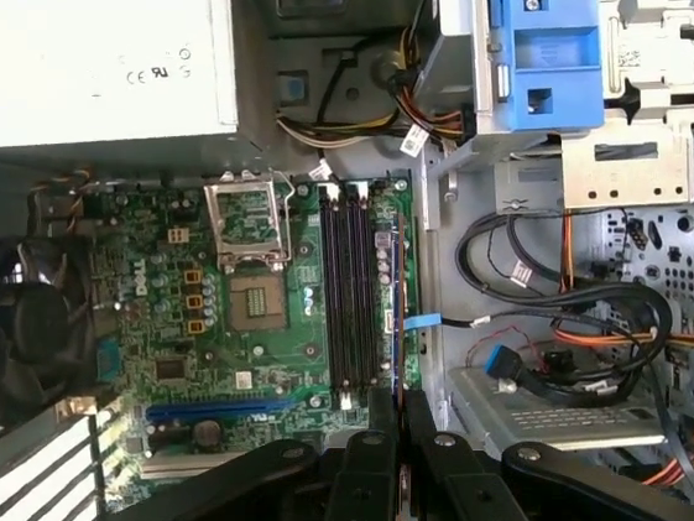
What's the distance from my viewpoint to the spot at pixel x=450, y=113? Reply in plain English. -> 33.8 cm or so.
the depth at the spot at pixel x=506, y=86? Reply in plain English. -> Approximately 20.8 cm.
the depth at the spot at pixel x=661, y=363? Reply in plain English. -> 30.8 cm or so.
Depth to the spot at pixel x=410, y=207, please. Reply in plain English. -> Somewhere near 36.2 cm.
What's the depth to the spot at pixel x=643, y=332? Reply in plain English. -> I'd estimate 32.0 cm.
